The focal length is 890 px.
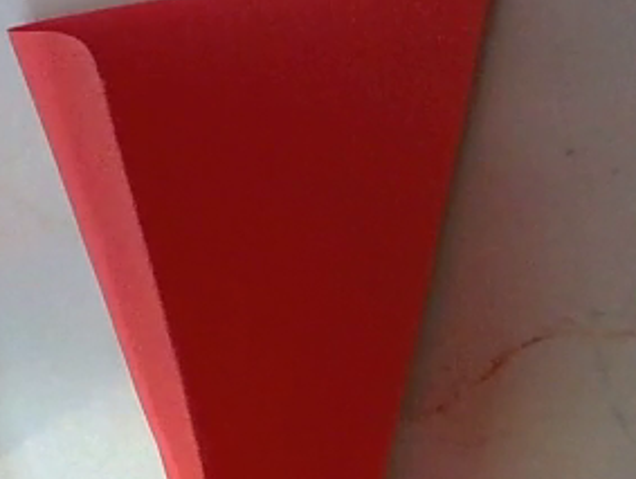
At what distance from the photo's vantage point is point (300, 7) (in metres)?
0.075

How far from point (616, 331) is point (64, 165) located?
0.311ft

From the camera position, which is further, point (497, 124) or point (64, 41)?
point (64, 41)

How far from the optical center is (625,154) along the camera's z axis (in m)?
0.076

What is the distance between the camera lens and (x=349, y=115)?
0.080 m

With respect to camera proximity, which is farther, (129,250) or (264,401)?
(129,250)

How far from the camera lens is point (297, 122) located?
7.9 cm

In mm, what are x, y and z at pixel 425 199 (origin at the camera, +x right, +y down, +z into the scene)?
(10, -4, 86)

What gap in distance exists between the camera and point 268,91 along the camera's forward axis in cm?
7.8

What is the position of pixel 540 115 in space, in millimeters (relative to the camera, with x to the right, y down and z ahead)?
(19, -11, 80)

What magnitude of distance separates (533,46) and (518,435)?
0.043 meters

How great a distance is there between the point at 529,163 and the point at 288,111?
0.073 feet

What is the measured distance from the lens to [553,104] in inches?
3.10

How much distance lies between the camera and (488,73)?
0.082 metres

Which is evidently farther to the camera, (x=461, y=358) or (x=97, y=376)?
(x=97, y=376)

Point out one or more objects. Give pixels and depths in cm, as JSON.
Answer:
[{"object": "paper", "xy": [288, 246], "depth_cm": 8.5}]

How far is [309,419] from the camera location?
0.096 meters

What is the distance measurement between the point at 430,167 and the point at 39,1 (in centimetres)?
7.4
